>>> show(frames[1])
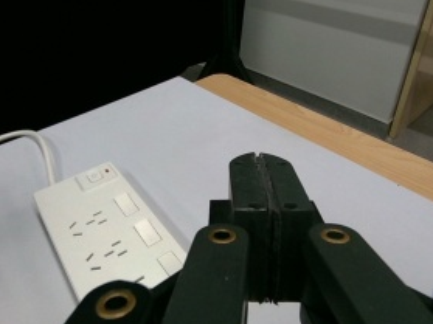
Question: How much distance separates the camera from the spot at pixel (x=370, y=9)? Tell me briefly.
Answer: The spot at pixel (x=370, y=9) sits 1244 mm from the camera.

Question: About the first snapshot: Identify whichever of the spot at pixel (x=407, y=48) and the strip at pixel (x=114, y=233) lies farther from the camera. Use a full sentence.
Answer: From the camera's viewpoint, the farther of the spot at pixel (x=407, y=48) and the strip at pixel (x=114, y=233) is the spot at pixel (x=407, y=48).

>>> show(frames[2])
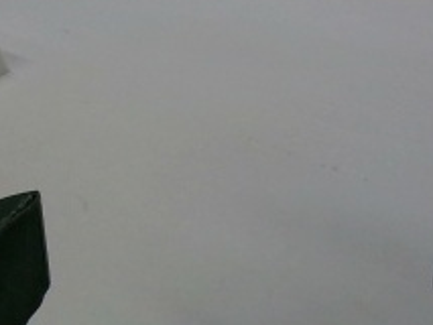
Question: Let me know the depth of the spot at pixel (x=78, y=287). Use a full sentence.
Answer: The depth at the spot at pixel (x=78, y=287) is 169 mm.

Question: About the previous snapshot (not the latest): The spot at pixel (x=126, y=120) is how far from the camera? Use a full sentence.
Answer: Along the camera's viewing axis, the spot at pixel (x=126, y=120) is 498 mm out.

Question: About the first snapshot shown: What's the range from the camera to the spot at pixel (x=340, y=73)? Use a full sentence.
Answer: Along the camera's viewing axis, the spot at pixel (x=340, y=73) is 1453 mm out.

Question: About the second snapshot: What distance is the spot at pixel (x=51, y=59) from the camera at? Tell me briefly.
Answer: The depth of the spot at pixel (x=51, y=59) is 320 mm.

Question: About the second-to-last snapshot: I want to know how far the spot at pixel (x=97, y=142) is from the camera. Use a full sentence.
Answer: The spot at pixel (x=97, y=142) is at a depth of 456 mm.

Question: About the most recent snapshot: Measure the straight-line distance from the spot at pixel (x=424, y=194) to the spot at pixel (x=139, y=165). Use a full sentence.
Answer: A string stretched from the spot at pixel (x=424, y=194) to the spot at pixel (x=139, y=165) would measure 132 mm.

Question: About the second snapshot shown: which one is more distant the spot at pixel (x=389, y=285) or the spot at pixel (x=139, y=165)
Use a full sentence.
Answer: Ranking the spot at pixel (x=389, y=285) and the spot at pixel (x=139, y=165) by depth, the farther comes out as the spot at pixel (x=139, y=165).

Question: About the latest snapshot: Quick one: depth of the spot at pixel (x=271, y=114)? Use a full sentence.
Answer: Seen from the camera, the spot at pixel (x=271, y=114) lies at a depth of 247 mm.

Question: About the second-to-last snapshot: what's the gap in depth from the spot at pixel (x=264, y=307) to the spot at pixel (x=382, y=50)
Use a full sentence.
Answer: Along the depth axis, the spot at pixel (x=382, y=50) lies beyond the spot at pixel (x=264, y=307) by 1020 mm.

